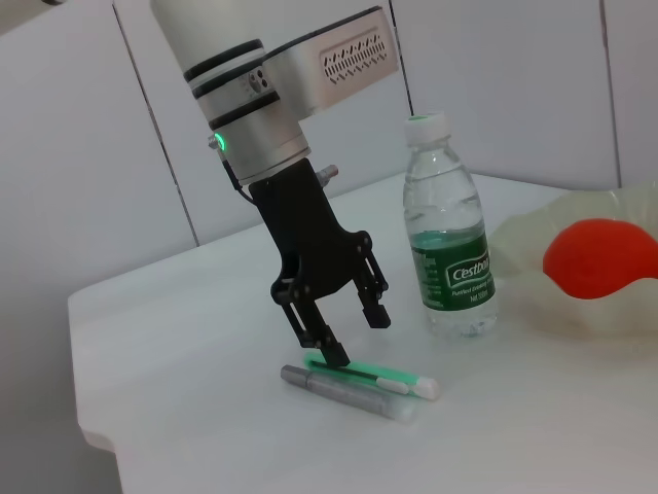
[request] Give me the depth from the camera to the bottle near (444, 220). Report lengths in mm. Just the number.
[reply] 466
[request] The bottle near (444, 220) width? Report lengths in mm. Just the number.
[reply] 57
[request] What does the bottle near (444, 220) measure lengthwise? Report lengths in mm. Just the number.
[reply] 175
